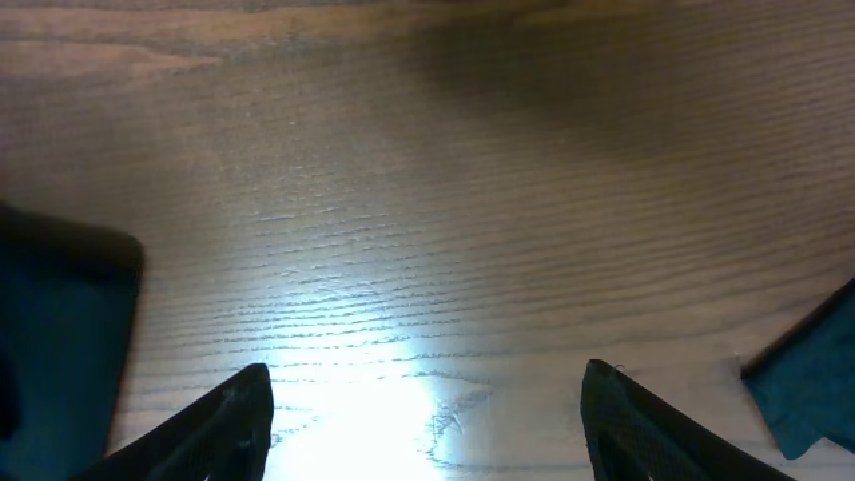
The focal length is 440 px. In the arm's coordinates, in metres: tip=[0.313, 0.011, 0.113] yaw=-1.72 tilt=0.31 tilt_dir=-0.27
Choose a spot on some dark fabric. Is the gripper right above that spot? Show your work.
Dark fabric: at (799, 382)
Spot straight below the gripper: (415, 279)
Error right in the image ≈ 0.204 m
Error up in the image ≈ -0.056 m
Image right, in the arm's axes = (cos(yaw), sin(yaw)) = (cos(-1.72), sin(-1.72)) = (-0.149, -0.989)
Image up, in the arm's axes = (-sin(yaw), cos(yaw)) = (0.989, -0.149)
Move = error right × image right + error up × image up = 0.204 × (-0.149, -0.989) + (-0.056) × (0.989, -0.149) = (-0.086, -0.193) m
Goal = tip + move = (0.313, 0.011) + (-0.086, -0.193) = (0.227, -0.182) m
Distance to move = √((-0.086)² + (-0.193)²) = 0.211 m
Lined up (within 0.02 m)? 0.211 ≥ 0.02, so no
